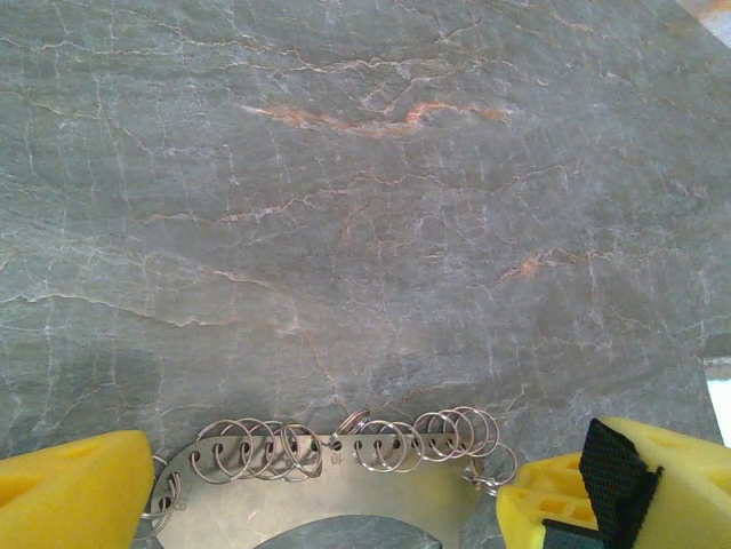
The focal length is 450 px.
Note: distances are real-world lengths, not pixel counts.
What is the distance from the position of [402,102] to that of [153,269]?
0.162 m

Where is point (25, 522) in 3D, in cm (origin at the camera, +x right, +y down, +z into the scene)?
(-4.7, 3.4, 6.2)

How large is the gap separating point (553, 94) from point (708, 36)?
1.019 ft

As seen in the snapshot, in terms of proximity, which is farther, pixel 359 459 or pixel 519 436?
pixel 519 436

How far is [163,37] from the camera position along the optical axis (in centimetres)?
19.4

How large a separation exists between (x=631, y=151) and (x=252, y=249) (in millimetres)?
324

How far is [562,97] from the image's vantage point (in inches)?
12.91

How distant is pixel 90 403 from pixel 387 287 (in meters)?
0.133

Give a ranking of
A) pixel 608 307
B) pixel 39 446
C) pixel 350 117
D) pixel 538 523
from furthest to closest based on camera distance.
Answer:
pixel 608 307, pixel 350 117, pixel 538 523, pixel 39 446

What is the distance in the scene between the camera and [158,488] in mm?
160

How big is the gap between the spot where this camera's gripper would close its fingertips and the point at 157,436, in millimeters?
107

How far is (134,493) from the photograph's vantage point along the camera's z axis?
89 millimetres

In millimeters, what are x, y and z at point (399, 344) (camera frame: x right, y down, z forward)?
(19, 34, 221)

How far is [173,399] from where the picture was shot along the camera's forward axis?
16.9cm

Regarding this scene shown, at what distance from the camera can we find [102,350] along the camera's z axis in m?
0.161

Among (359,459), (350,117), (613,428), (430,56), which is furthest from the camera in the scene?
(430,56)

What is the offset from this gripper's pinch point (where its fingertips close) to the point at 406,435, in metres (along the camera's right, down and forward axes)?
(0.020, 0.040, 0.116)

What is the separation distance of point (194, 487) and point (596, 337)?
10.01 inches

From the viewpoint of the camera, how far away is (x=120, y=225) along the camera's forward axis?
0.172 metres

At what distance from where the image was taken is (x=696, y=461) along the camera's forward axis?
71mm

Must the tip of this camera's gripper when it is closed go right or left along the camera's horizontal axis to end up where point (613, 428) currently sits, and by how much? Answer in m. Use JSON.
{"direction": "right", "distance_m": 0.047}

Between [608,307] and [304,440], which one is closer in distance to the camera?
[304,440]

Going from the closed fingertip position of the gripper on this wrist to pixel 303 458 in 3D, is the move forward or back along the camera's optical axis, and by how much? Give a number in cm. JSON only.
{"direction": "forward", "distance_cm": 9.3}

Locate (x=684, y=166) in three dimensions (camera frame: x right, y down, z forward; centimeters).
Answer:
(29.0, -9.7, 39.8)

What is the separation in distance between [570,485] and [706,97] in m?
0.450

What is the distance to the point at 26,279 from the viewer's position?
155 mm

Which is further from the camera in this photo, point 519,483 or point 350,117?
point 350,117
